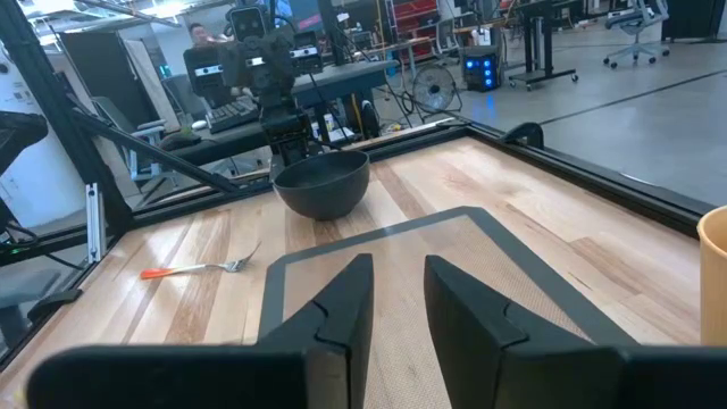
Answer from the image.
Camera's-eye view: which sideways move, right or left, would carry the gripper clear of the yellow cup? left
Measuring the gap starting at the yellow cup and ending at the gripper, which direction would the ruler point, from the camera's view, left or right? left
